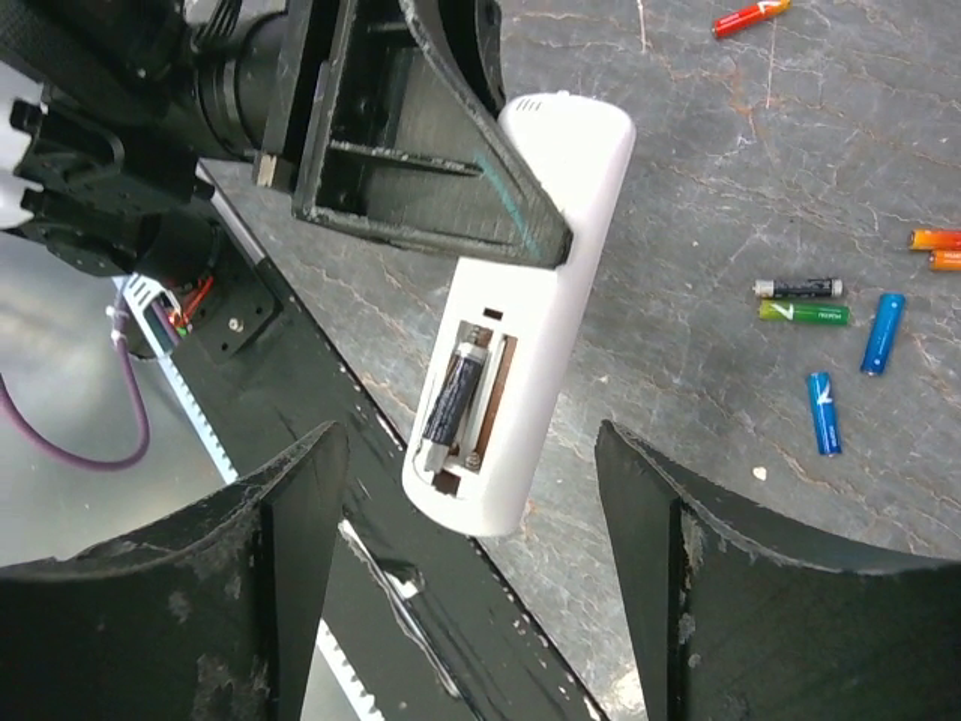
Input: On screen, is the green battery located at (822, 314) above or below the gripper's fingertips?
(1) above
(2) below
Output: 1
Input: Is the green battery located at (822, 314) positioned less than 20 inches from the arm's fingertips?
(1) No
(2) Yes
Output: 2
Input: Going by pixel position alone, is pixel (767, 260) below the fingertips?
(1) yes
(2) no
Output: 2
